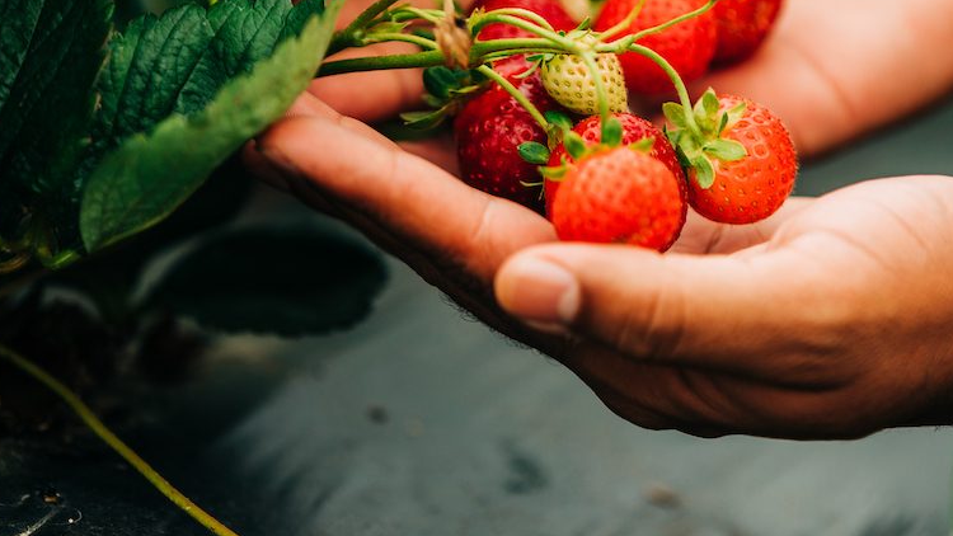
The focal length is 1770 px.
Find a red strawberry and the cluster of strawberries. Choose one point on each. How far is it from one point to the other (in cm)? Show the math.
Red strawberry: pixel (502, 136), depth ≈ 38.3 cm
Cluster of strawberries: pixel (595, 78), depth ≈ 35.9 cm
Offset in the image plane ≈ 2.4 cm
Depth offset = 38.3 - 35.9 = 2.4 cm
Straight-line distance = sqrt(offset in the image plane^2 + depth offset^2) = sqrt(2.4^2 + 2.4^2) = 3.4 cm
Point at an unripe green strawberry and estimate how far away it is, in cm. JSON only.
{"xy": [581, 80], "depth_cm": 37.5}
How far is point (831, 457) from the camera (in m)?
0.526
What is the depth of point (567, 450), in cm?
49.7
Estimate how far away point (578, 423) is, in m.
0.510
